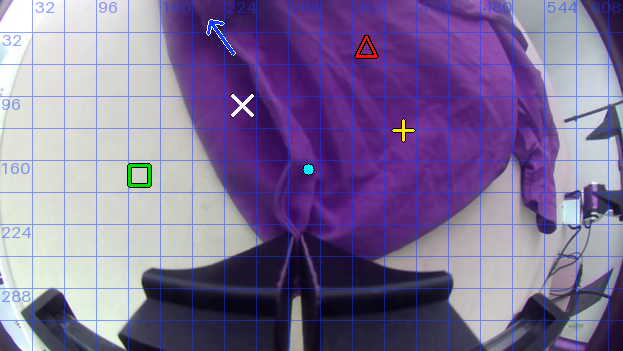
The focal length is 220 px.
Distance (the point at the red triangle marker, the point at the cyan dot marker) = 0.094m
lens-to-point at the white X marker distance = 0.118m
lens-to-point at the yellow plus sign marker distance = 0.125m
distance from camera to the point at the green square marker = 0.109m
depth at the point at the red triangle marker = 0.126m
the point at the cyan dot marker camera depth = 0.117m
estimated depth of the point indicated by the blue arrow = 0.115m
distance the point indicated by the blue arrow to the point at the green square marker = 0.110m
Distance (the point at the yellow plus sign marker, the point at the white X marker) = 0.097m
